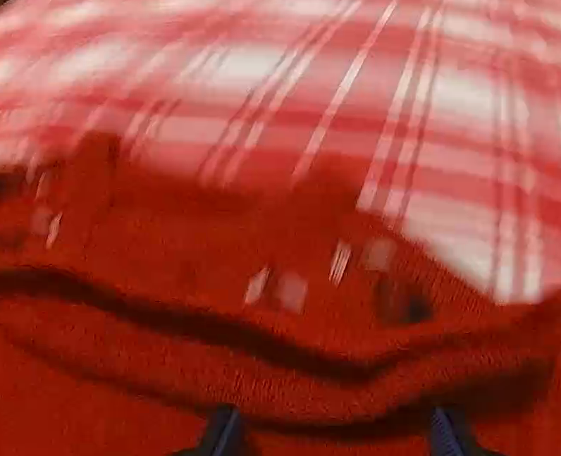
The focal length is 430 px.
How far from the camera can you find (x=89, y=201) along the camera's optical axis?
222mm

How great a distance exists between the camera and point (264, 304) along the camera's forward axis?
0.174 meters

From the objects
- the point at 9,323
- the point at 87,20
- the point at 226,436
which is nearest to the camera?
the point at 226,436

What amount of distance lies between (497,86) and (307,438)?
0.295m

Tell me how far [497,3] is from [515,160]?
0.386m

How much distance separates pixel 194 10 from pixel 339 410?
0.443m

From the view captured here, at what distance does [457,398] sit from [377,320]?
0.145ft

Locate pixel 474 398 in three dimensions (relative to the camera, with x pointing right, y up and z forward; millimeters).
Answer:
(69, -60, 134)

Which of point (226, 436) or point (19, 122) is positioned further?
point (19, 122)

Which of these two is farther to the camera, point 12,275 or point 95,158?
point 95,158

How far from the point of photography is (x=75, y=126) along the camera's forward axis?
285 millimetres

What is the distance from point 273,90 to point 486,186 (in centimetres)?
15.7

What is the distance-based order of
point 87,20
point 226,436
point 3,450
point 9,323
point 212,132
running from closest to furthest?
point 226,436
point 3,450
point 9,323
point 212,132
point 87,20

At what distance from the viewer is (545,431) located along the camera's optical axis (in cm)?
12.2

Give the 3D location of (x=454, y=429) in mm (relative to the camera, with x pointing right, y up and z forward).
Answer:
(45, -52, 97)

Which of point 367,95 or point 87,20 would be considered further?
point 87,20

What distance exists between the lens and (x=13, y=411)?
14.1 cm

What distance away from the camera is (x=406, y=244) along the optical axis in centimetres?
18.5

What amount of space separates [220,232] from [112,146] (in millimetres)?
101

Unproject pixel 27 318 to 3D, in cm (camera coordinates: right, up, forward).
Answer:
(-11.4, -3.5, 16.7)

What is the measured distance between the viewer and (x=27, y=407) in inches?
5.59

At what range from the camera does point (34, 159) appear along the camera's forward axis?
0.261 m

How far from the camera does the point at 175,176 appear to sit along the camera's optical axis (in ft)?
0.763
